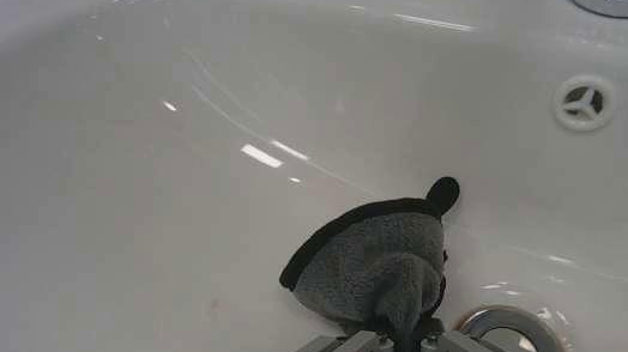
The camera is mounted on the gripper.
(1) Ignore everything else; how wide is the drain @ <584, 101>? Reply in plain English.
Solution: I'd estimate 2.8cm.
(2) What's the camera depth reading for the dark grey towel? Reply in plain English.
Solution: Around 19.5cm.
